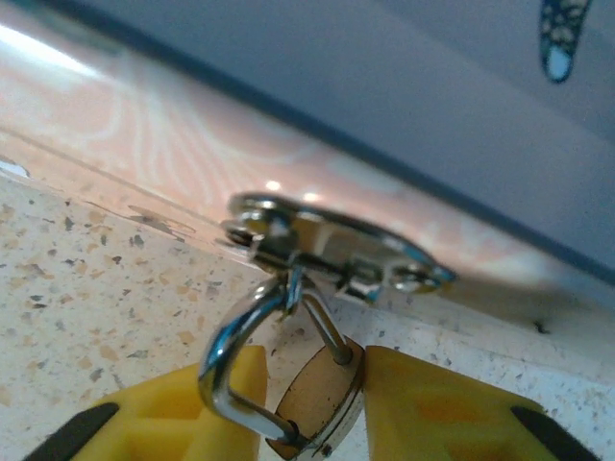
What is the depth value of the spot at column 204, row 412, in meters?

0.06 m

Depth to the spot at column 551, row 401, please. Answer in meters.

0.14 m

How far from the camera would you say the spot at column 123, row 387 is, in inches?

4 in

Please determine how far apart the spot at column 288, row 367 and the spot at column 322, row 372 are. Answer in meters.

0.02 m

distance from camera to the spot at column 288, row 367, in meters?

0.11 m

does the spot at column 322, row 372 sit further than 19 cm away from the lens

no

